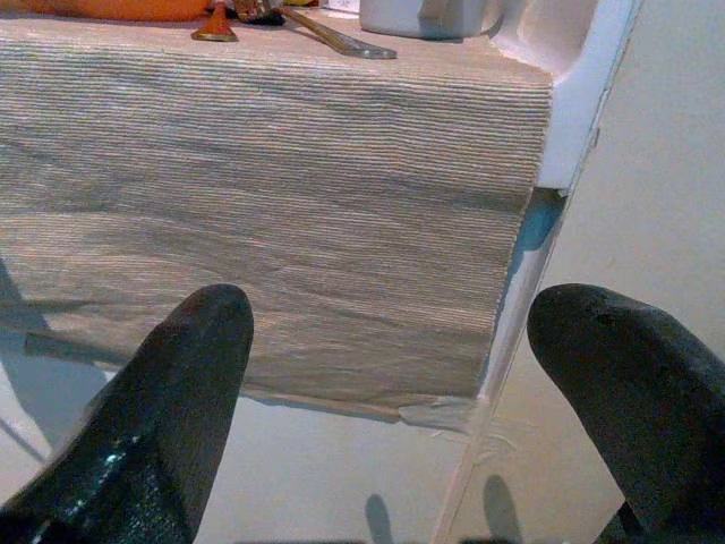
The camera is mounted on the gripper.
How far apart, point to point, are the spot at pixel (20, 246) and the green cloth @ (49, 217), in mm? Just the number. Not in frame.
